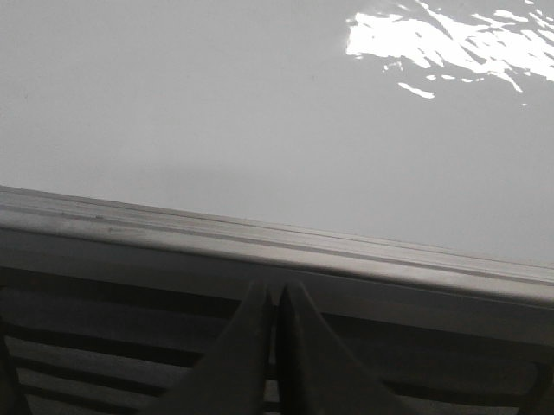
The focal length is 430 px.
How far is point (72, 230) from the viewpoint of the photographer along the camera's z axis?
209mm

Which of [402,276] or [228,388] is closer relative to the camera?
[228,388]

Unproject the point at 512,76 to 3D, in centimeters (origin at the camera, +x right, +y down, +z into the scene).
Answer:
(11.8, -5.7, 21.6)

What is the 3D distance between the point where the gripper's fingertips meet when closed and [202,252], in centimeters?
10.0

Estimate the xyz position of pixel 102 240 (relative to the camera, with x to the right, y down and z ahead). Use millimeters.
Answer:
(-85, 25, 210)

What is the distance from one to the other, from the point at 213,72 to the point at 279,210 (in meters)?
0.079

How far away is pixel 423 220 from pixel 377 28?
10.1 centimetres

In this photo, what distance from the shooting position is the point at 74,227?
0.209m

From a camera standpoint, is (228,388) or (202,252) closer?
(228,388)

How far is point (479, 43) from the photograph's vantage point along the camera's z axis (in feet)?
0.714

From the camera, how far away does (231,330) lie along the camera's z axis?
8.6 centimetres

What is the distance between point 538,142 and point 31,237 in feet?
0.836

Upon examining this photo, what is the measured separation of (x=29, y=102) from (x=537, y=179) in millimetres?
256

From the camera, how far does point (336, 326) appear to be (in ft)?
0.861

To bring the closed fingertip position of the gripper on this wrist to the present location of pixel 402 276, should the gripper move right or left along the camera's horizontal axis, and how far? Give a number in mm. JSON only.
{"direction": "right", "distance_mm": 61}

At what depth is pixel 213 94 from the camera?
0.718 ft

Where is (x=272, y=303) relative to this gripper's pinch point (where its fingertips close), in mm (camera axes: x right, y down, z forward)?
(-1, -6, -14)

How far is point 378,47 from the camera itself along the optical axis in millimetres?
219

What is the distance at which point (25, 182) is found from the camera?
216 millimetres

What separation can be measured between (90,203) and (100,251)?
0.080 ft

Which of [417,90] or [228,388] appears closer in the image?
[228,388]

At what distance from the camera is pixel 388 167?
0.214 metres

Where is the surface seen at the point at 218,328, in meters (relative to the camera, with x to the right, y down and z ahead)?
(-0.042, 0.098, 0.305)

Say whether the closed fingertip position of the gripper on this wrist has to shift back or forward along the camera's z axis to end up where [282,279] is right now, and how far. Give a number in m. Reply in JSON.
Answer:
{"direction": "forward", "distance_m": 0.099}
